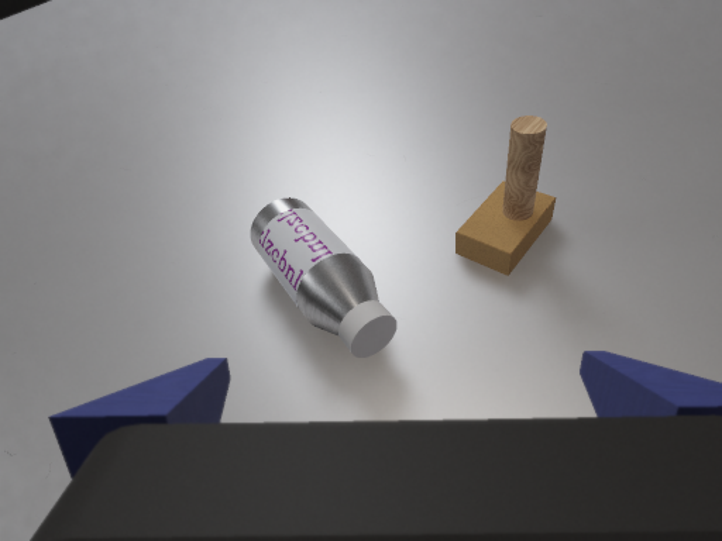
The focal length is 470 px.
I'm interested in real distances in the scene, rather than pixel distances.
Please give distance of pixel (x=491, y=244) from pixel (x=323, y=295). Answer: 11.2 cm
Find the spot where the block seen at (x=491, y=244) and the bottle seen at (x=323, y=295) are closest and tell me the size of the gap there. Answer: 6.5 cm
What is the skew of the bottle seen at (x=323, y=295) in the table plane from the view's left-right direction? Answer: 57 deg
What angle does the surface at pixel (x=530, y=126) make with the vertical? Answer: 89 deg
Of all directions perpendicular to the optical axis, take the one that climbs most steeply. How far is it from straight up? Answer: 46 deg
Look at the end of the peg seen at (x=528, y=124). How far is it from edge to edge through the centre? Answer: 1.9 cm
